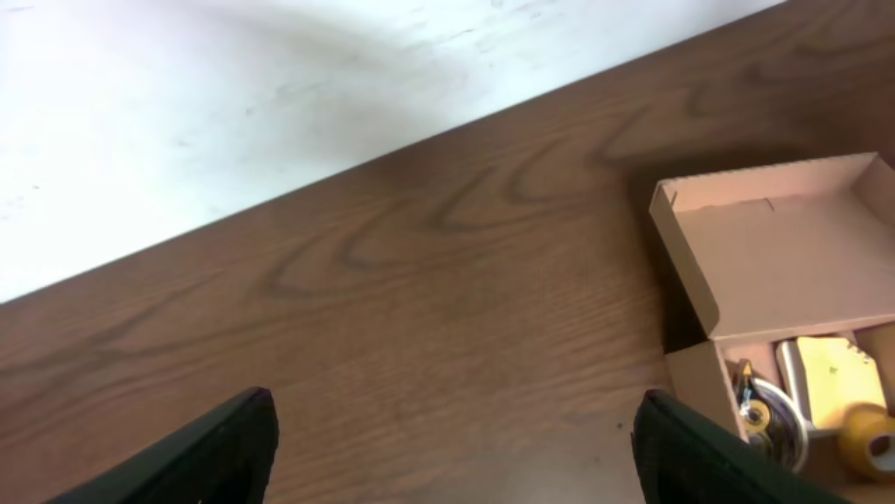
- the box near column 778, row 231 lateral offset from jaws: right 30 centimetres
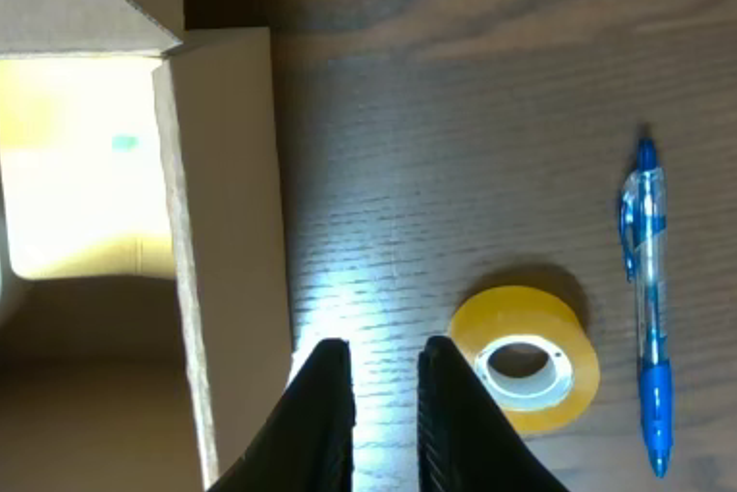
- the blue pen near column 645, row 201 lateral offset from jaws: right 9 centimetres
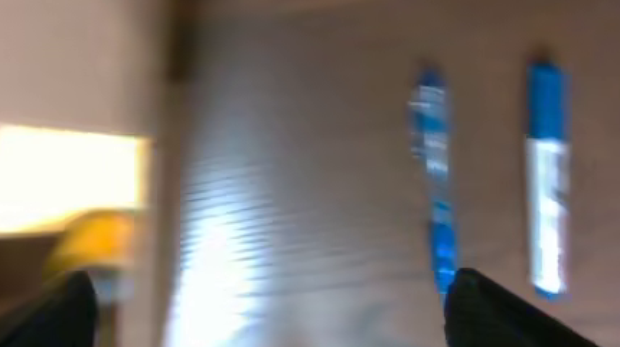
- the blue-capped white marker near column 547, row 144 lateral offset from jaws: right 14 centimetres
